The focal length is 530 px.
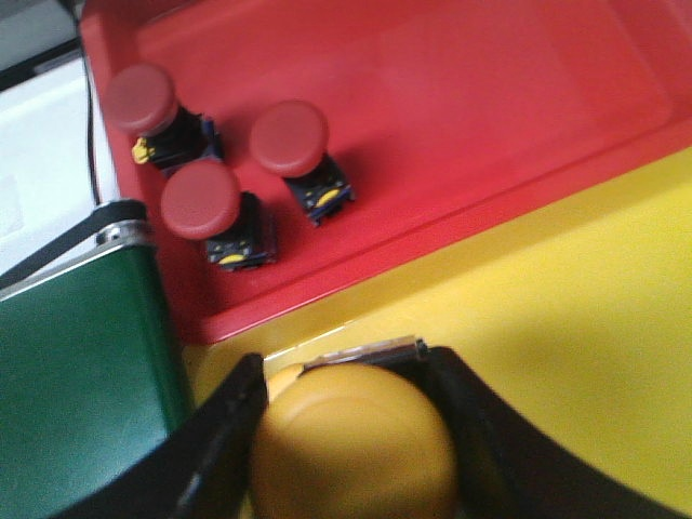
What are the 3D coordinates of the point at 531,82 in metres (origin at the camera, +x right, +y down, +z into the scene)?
(0.113, -0.098, 0.321)

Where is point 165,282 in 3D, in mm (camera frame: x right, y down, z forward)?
(-92, 19, 279)

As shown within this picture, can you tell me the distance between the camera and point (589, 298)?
28.3 cm

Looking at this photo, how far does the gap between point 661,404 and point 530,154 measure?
14.6 centimetres

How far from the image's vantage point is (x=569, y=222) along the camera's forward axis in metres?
0.287

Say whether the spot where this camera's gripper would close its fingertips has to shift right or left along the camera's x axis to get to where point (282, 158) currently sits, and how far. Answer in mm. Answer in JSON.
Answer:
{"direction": "left", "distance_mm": 31}

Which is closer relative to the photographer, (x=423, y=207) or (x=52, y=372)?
(x=52, y=372)

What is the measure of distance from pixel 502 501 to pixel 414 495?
2.2 centimetres

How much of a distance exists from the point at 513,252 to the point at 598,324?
56 millimetres

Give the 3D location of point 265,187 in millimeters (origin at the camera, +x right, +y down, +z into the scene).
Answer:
(-47, -37, 326)

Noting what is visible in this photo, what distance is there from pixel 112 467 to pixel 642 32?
0.361 m

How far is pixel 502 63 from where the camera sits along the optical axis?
1.073 ft

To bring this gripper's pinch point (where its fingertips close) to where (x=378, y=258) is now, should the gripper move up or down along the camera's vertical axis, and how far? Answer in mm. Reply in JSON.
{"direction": "up", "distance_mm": 26}

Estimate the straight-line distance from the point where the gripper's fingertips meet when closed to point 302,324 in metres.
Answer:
0.171

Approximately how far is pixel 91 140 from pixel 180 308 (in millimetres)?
162

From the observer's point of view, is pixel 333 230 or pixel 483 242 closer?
pixel 483 242

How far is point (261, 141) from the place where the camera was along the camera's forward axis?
252mm

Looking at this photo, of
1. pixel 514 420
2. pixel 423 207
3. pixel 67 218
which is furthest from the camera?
pixel 67 218

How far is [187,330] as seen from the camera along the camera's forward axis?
0.273 metres

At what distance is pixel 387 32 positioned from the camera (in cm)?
34.6

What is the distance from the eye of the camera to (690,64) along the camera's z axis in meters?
0.295

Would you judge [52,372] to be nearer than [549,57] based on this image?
Yes

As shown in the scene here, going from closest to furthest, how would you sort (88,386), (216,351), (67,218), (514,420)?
1. (514,420)
2. (88,386)
3. (216,351)
4. (67,218)

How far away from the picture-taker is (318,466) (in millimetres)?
88

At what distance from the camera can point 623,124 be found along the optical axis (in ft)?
0.996

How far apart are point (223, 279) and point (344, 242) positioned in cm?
7.4

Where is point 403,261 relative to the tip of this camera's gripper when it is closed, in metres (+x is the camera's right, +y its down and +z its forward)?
(0.028, -0.025, 0.154)
